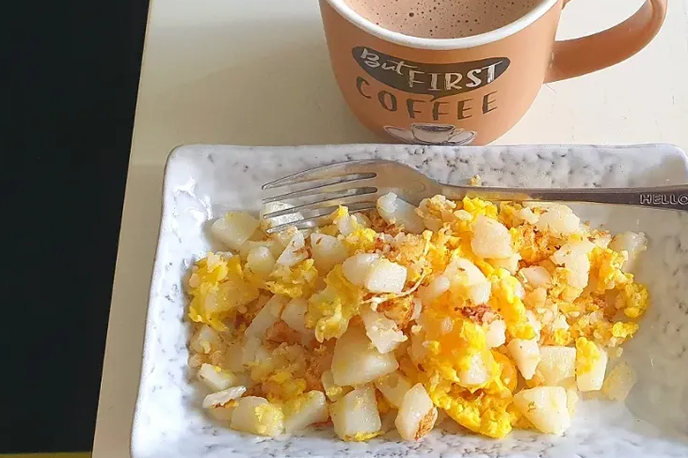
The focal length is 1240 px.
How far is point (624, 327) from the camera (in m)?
0.414
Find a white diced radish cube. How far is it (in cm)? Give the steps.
Position in the image: (359, 359)
Opposite edges: (334, 352), (396, 369)
Size in the image = √((396 - 334)² + (369 - 352)²) = 64 px
Physical size ≈ 2.0 cm
Depth = focal length · physical size / size in the image = 1240 · 2.0 / 64 = 38.8 cm
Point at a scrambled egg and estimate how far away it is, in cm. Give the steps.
Position in the image: (411, 324)
Opposite edges: (193, 336), (648, 302)
Size in the image = √((648 - 193)² + (336 - 302)²) = 456 px
Physical size ≈ 14.8 cm
Depth = focal length · physical size / size in the image = 1240 · 14.8 / 456 = 40.2 cm
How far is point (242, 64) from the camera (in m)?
0.482
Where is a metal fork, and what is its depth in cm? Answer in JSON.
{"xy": [420, 186], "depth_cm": 42.5}
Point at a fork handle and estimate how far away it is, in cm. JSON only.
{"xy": [662, 197], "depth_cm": 40.7}
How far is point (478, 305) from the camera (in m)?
0.392
